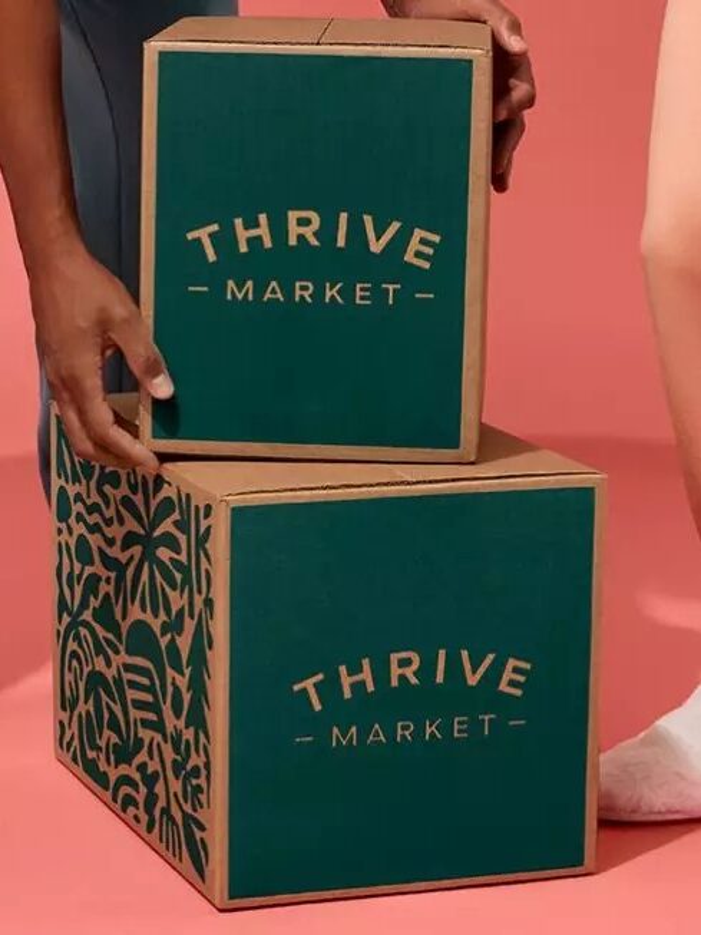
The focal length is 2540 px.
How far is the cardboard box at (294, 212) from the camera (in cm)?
186.9
